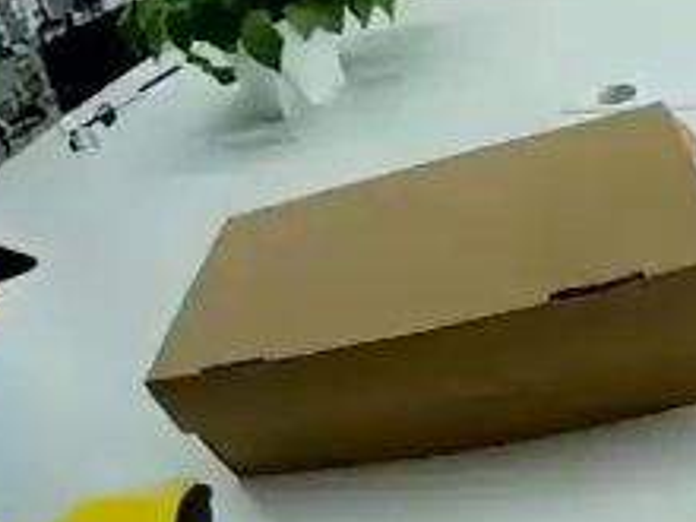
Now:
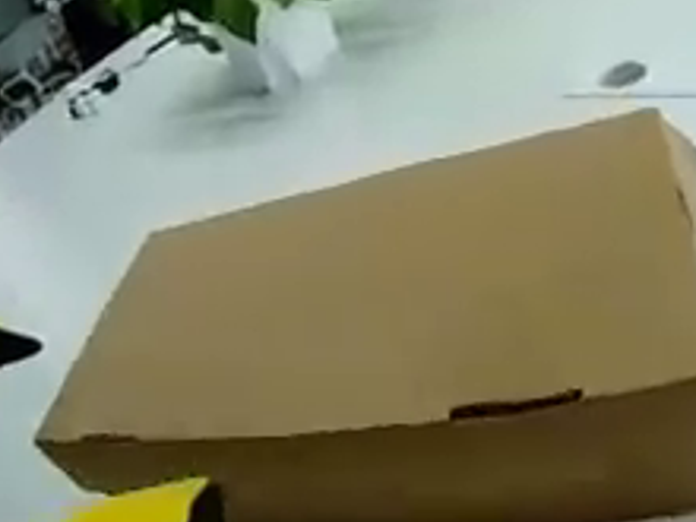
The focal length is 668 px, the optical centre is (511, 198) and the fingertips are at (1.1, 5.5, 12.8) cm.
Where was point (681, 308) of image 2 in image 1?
out of view
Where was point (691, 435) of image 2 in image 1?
out of view
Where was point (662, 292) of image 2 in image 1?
[683, 214]
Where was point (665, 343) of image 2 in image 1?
[691, 241]
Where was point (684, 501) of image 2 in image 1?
out of view
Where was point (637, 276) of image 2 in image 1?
[670, 208]
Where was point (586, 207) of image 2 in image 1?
[625, 169]
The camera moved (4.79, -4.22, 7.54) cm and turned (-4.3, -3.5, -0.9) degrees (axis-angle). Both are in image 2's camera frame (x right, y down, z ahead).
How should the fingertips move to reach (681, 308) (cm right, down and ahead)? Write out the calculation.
In image 1: out of view, so can't triangulate
Depth by eye ≈ 19.7 cm
Right of the camera ≈ 5.2 cm
Down from the camera ≈ 3.4 cm
From the fingertips = (right, down, depth) − fingertips = (5.2, 3.4, 19.7) − (1.1, 5.5, 12.8) = (4.1, -2.1, 6.9) cm
Is that point where the fingertips would close? no
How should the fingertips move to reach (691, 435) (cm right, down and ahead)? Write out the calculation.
In image 1: out of view, so can't triangulate
Depth by eye ≈ 19.2 cm
Right of the camera ≈ 5.5 cm
Down from the camera ≈ 7.3 cm
From the fingertips = (right, down, depth) − fingertips = (5.5, 7.3, 19.2) − (1.1, 5.5, 12.8) = (4.4, 1.8, 6.4) cm
Is that point where the fingertips would close? no
